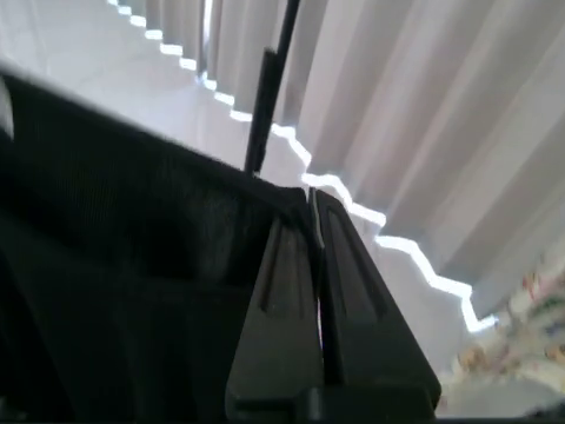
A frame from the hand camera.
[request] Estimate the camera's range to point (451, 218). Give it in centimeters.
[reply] about 146.8 cm
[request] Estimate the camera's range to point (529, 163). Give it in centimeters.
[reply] about 120.3 cm
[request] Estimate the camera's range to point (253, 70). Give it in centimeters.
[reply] about 176.9 cm
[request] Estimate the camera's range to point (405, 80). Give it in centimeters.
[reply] about 136.6 cm
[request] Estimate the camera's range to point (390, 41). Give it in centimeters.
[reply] about 135.9 cm
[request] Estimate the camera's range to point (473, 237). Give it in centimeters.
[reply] about 141.8 cm
